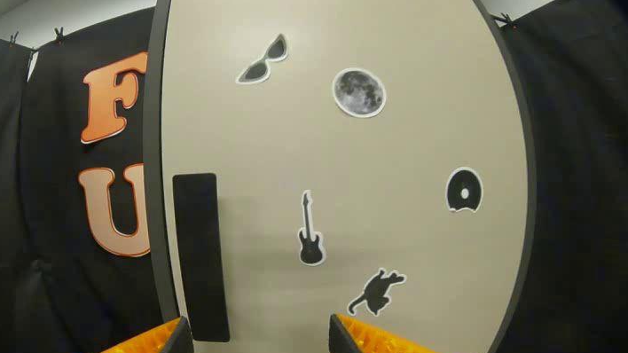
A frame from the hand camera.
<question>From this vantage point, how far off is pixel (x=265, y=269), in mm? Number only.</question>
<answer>206</answer>
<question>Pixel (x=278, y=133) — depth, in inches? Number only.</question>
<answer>8</answer>
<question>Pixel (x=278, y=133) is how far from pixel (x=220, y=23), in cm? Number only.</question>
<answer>13</answer>
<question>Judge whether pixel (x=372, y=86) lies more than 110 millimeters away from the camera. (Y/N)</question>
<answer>Y.</answer>
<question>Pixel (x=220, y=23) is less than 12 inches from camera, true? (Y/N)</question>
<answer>Y.</answer>
